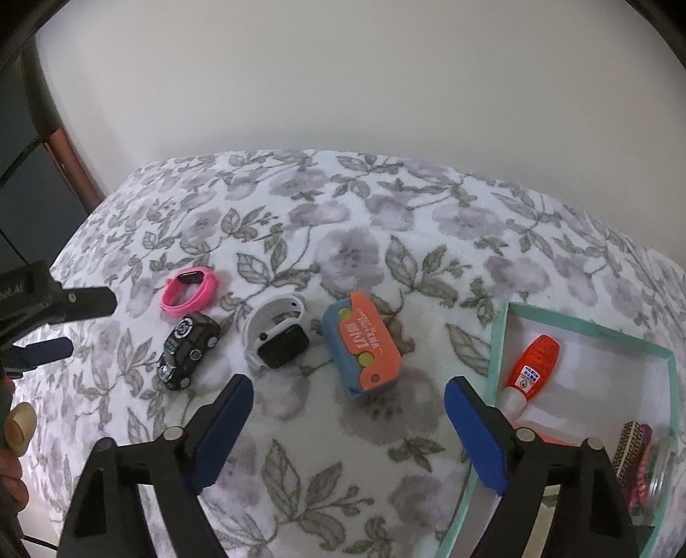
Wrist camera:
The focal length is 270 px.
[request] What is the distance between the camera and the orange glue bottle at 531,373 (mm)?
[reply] 144
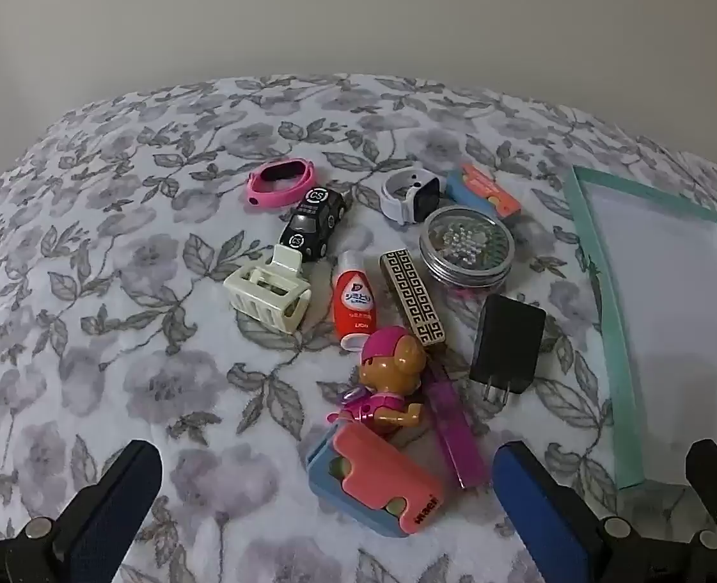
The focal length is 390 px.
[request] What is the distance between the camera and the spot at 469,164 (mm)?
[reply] 378
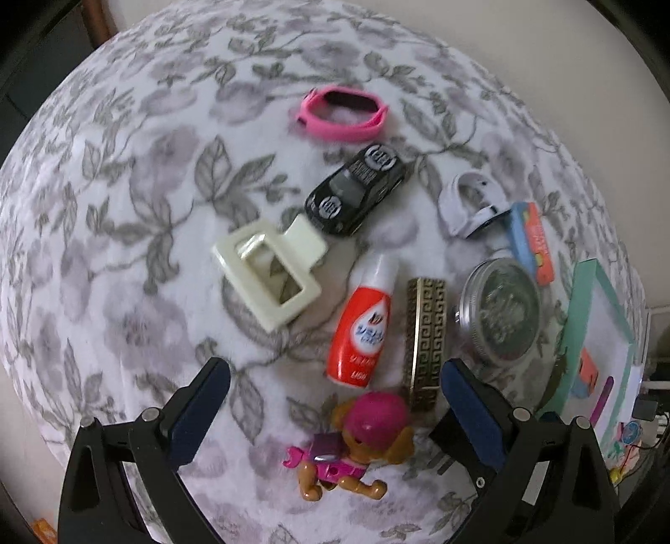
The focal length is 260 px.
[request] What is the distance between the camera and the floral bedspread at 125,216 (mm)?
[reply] 134
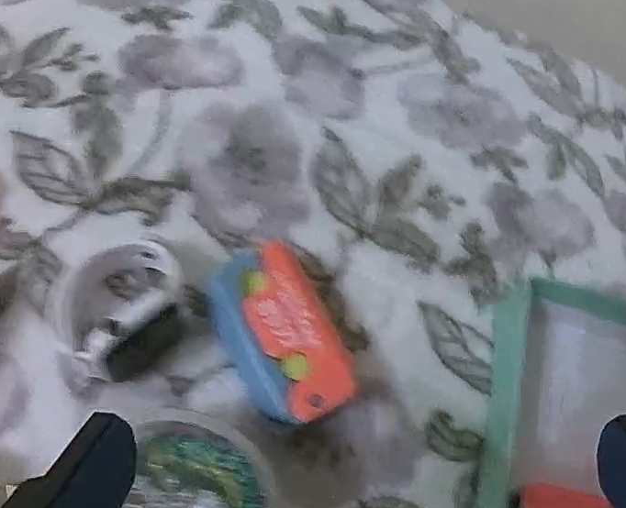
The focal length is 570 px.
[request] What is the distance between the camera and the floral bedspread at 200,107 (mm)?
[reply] 272
